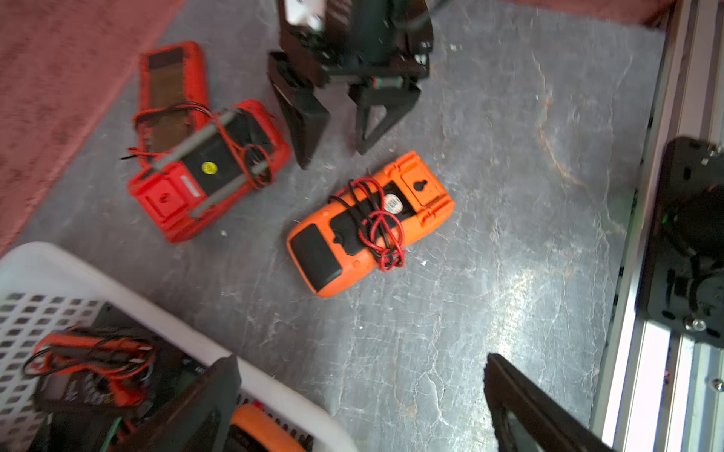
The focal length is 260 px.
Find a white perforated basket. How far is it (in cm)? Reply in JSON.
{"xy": [56, 292], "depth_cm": 24.7}
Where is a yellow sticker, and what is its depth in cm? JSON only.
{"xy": [209, 168], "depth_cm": 27.8}
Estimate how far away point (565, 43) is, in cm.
33.9
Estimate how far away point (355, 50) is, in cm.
17.4
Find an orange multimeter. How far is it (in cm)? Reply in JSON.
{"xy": [390, 208], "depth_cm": 26.0}
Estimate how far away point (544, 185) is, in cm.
29.4
